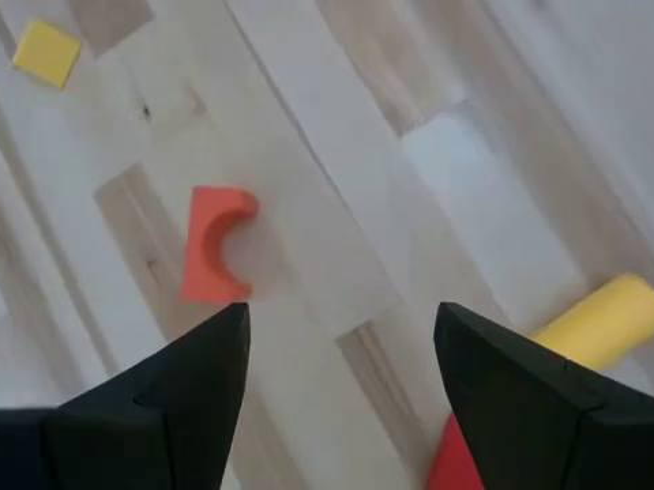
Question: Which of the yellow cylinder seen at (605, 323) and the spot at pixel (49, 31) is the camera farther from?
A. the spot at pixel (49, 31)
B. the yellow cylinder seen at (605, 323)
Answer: A.

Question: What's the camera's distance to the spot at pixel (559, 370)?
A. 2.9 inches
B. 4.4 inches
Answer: A.

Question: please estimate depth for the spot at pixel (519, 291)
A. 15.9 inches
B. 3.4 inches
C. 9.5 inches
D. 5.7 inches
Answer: C.

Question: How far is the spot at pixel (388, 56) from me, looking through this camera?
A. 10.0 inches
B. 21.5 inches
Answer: A.

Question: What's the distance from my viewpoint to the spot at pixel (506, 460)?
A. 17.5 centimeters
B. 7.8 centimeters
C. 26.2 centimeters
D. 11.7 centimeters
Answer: B.

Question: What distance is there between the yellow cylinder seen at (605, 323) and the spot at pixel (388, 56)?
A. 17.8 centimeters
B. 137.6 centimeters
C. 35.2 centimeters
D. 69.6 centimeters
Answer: A.

